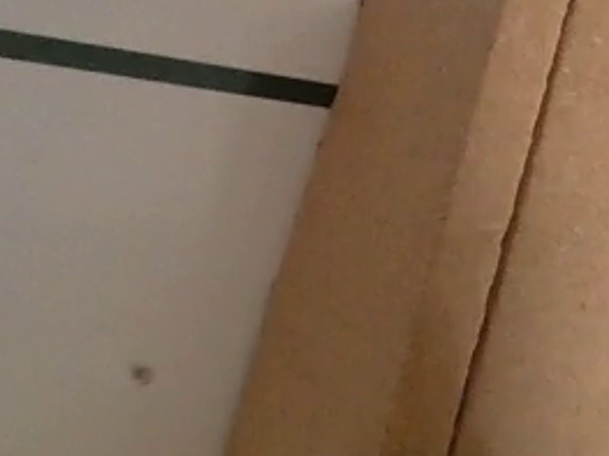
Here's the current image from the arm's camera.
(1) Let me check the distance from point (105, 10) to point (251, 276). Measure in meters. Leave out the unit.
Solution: 0.044
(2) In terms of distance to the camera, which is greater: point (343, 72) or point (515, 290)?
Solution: point (343, 72)
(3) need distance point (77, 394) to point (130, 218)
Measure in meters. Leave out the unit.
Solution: 0.025
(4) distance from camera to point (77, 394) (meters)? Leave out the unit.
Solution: 0.129
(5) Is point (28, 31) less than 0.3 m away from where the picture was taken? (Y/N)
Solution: Y.
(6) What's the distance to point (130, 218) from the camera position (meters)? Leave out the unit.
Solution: 0.133
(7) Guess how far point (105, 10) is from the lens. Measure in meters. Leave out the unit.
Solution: 0.134
